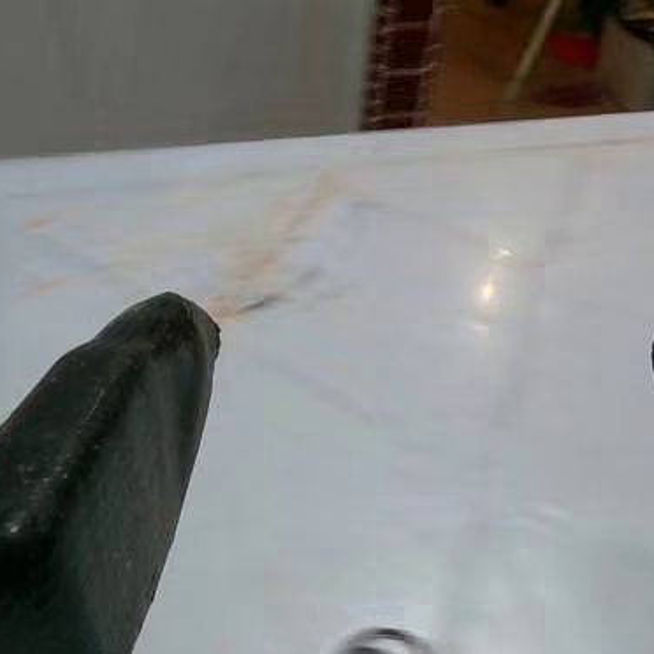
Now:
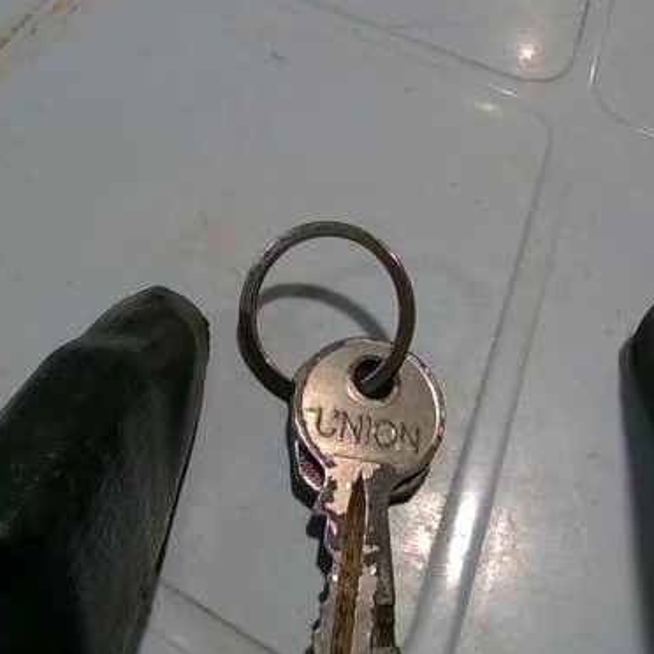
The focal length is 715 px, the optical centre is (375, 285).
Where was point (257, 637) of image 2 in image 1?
out of view
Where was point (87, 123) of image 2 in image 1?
[198, 483]
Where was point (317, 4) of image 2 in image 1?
[341, 397]
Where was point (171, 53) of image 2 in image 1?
[250, 432]
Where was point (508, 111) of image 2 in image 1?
[458, 486]
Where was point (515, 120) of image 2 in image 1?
[462, 493]
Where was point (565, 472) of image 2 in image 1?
out of view
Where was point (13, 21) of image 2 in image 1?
hidden
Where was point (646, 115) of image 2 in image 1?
[542, 493]
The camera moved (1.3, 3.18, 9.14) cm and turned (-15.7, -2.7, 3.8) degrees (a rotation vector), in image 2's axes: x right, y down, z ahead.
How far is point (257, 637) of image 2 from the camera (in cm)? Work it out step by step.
Same point in image 1: out of view, so can't triangulate
Depth by eye ≈ 8.7 cm
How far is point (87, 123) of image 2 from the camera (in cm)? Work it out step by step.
Same point in image 1: (198, 483)
Lens distortion: small
With the camera's turn undone = (198, 483) rotated by (15.7, 2.7, -3.8) degrees = (246, 291)
Disparity in y = 291 − 123 = 168 px
Pixels from centre = 291 − 285 = 6 px
Depth = (focal length × move down − pixels from centre × move ahead) ÷ disparity = (715 × 3.18 − 6 × 9.14) ÷ 168 = (2273.7 − 54.84) ÷ 168 = 2218.86 ÷ 168 = 13.2 cm
